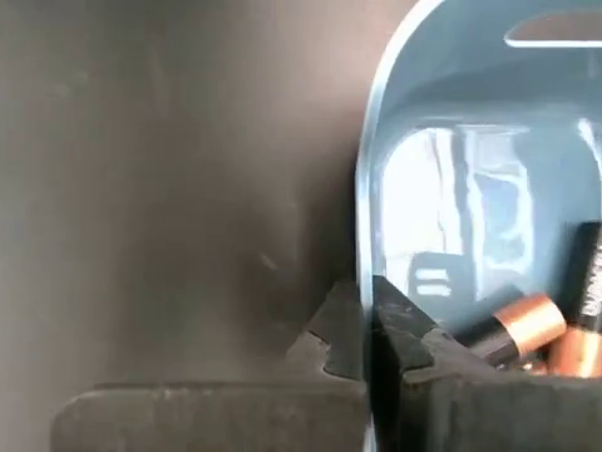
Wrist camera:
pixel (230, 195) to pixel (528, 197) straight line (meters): 0.093
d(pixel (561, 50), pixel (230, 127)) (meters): 0.097
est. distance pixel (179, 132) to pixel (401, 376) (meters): 0.094
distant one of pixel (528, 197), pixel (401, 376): pixel (528, 197)
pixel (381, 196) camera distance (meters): 0.123
